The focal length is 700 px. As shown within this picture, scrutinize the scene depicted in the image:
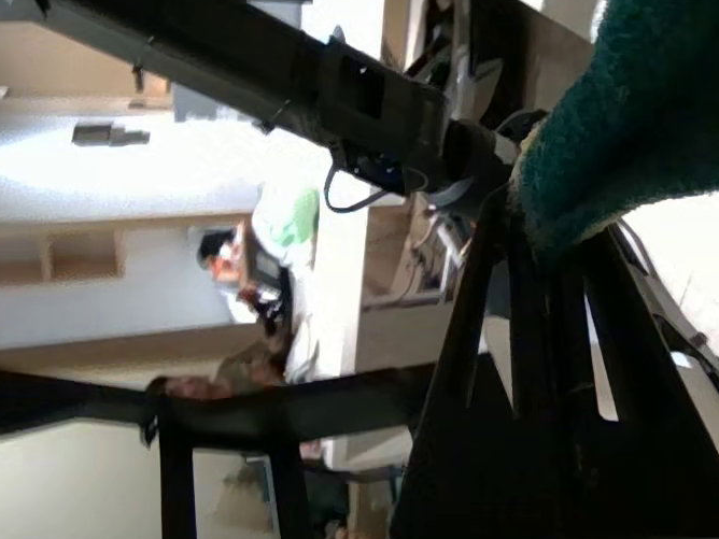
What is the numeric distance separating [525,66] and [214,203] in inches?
68.96

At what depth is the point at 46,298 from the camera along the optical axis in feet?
16.911

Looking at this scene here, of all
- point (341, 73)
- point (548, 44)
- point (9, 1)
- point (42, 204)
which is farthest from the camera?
point (42, 204)

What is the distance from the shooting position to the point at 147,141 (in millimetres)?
3478

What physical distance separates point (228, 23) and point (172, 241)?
529.2 cm

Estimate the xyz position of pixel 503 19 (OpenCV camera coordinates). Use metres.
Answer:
(0.504, -0.879, 2.361)

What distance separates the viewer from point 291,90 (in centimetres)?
50.2

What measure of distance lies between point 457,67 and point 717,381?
2066mm

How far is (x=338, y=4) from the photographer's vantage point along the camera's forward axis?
136.6 centimetres

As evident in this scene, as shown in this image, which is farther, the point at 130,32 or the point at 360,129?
the point at 360,129

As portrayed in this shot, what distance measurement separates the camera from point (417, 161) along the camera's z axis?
1.850 ft

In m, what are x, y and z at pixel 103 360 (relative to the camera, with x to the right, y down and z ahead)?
(-1.239, 0.446, 3.705)

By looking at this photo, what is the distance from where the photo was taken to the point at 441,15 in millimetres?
2537

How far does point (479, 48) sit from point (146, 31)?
2072 mm

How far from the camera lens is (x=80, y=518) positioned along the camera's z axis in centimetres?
394.7

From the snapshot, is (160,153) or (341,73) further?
(160,153)

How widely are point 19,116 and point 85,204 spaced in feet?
1.641

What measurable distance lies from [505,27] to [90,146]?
6.605ft

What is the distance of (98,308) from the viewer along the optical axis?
17.029 feet

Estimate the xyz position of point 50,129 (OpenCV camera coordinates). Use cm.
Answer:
(-137.9, -64.0, 337.7)

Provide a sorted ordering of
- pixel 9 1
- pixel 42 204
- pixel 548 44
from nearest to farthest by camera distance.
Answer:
pixel 9 1, pixel 548 44, pixel 42 204

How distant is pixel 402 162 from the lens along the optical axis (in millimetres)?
561

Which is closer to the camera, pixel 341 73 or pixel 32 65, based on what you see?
pixel 341 73
